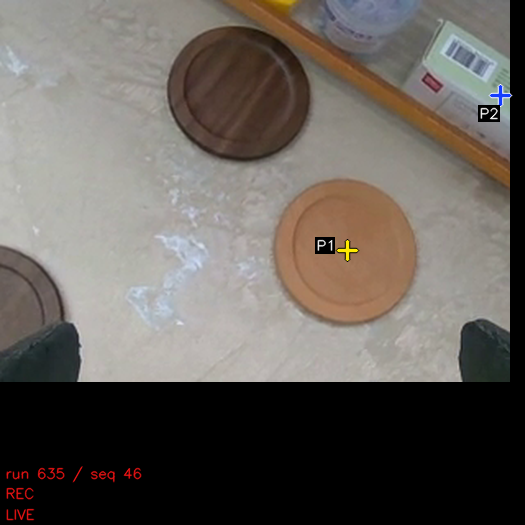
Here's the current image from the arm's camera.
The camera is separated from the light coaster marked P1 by sixteen inches.
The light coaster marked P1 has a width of four inches.
